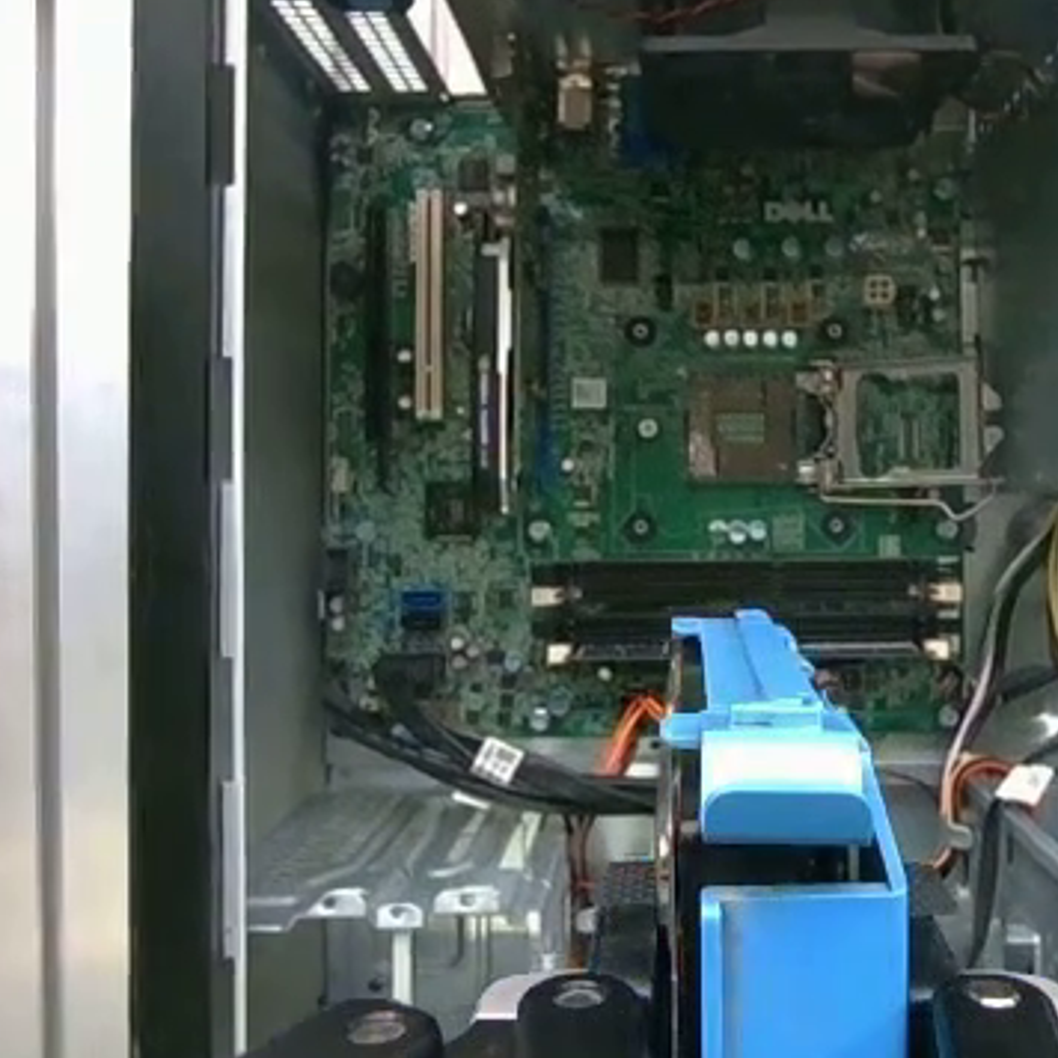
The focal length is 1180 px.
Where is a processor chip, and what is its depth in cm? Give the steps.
Location: (738, 414)
Endpoints: (687, 430), (794, 430)
Size in the image = 794 - 687 = 107 px
Real size ~ 4.1 cm
Depth = focal length * real size / size in the image = 1180 * 4.1 / 107 = 45.2 cm
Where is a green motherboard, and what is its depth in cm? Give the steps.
Location: (646, 384)
Endpoints: (329, 415), (980, 422)
Size in the image = sqrt((980 - 329)**2 + (422 - 415)**2) = 651 px
Real size ~ 24.4 cm
Depth = focal length * real size / size in the image = 1180 * 24.4 / 651 = 44.2 cm
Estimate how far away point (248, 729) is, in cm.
36.2
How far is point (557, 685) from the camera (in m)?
0.45
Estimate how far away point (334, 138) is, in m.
0.45
